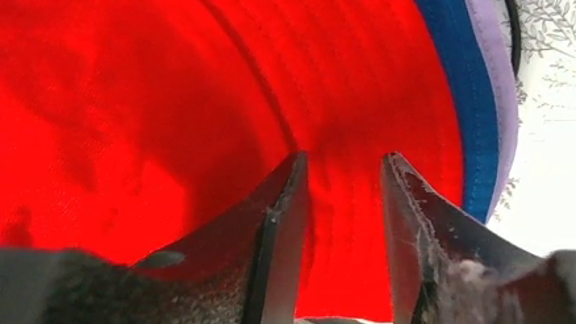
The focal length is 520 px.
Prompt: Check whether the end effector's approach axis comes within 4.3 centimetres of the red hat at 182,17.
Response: no

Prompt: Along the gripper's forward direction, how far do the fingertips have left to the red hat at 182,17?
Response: Approximately 2 centimetres.

